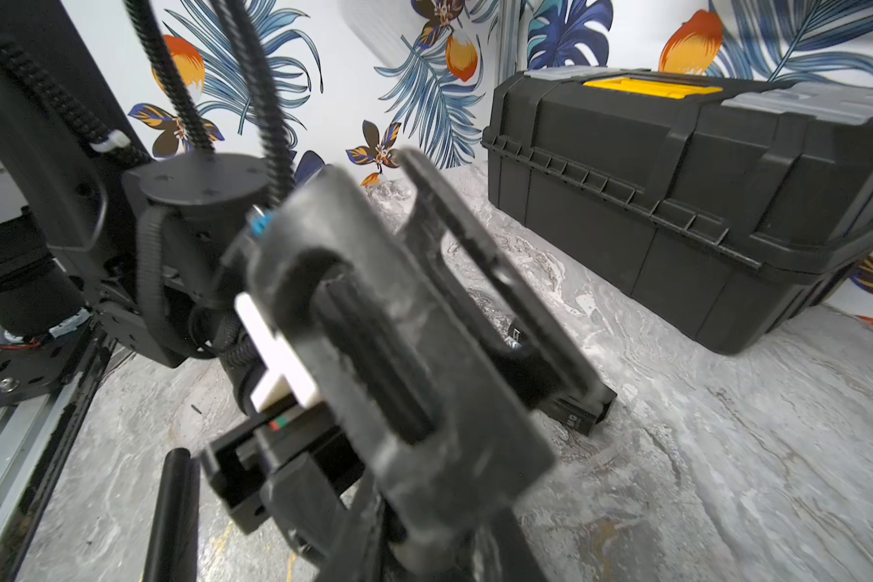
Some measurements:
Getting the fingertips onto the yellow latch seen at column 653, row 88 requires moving 22.8 centimetres right, 10.8 centimetres up and 33.3 centimetres forward.
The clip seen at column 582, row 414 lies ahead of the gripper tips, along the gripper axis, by 12.1 centimetres.
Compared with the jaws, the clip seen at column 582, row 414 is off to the right.
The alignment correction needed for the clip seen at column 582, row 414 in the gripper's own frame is 11.2 centimetres right and 10.2 centimetres down.
